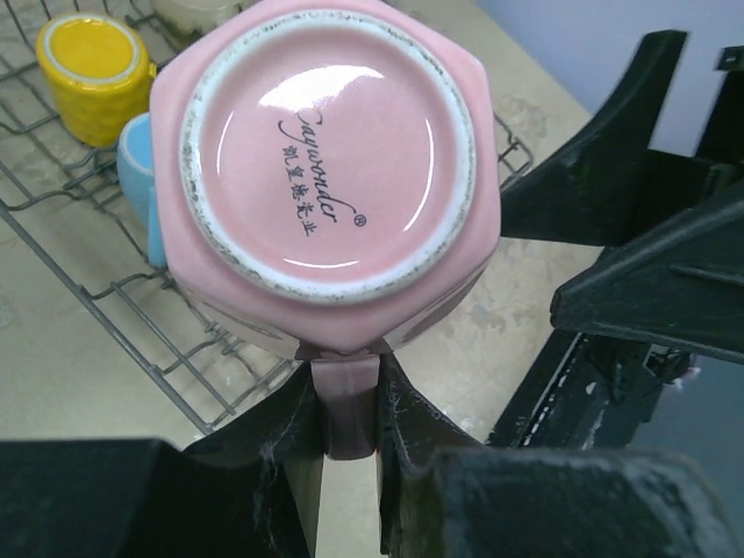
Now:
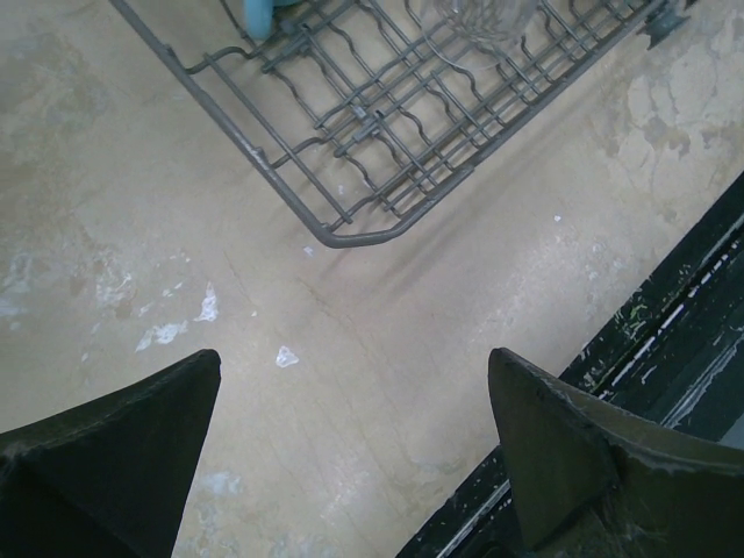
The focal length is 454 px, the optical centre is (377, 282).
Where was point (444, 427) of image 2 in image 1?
out of view
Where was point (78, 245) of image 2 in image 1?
out of view
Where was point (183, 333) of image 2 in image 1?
hidden
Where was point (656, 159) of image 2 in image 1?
[482, 337]
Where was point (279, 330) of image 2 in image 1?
hidden
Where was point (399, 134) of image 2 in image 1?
hidden
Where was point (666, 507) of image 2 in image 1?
on the gripper
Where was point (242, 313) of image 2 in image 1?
hidden
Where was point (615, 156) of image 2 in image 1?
[452, 336]
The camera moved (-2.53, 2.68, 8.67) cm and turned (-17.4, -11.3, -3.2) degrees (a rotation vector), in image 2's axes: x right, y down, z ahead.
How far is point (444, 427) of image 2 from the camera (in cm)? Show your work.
Match in image 1: out of view, so can't triangulate
Depth ≈ 37.4 cm
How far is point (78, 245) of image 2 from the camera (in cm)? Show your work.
Match in image 1: out of view, so can't triangulate
Depth ≈ 33.2 cm
